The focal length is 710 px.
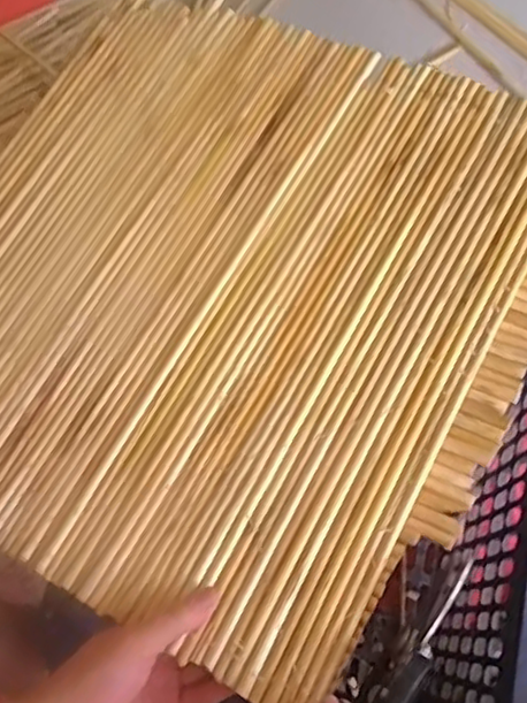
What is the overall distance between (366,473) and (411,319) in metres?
0.118

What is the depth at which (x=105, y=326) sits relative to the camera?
0.534 metres

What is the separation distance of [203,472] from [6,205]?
28.8 centimetres

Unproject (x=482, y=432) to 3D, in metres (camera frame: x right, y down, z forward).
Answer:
(0.145, 0.055, 0.474)

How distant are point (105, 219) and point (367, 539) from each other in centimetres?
32.3

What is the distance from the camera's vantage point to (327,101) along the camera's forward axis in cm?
60.0

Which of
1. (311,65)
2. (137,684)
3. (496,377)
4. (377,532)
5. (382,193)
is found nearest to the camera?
(137,684)

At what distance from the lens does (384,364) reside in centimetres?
49.5

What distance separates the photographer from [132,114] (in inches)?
24.40

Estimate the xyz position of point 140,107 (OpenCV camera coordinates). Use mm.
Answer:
(-105, -205, 622)

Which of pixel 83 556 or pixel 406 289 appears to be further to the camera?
pixel 406 289

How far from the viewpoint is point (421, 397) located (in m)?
0.480

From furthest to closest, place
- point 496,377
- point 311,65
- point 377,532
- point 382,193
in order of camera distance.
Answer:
point 311,65 → point 382,193 → point 496,377 → point 377,532

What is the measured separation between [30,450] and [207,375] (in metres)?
0.136

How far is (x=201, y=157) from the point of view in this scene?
591mm

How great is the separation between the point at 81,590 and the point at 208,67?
0.441 metres

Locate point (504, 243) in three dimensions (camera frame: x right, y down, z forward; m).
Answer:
(0.173, -0.076, 0.527)

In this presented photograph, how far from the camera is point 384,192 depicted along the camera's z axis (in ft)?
1.827

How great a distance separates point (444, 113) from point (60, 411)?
376mm

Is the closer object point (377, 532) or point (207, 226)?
point (377, 532)

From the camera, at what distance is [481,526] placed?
0.649 metres

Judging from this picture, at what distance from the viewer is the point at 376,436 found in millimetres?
471

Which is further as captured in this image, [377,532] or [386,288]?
[386,288]
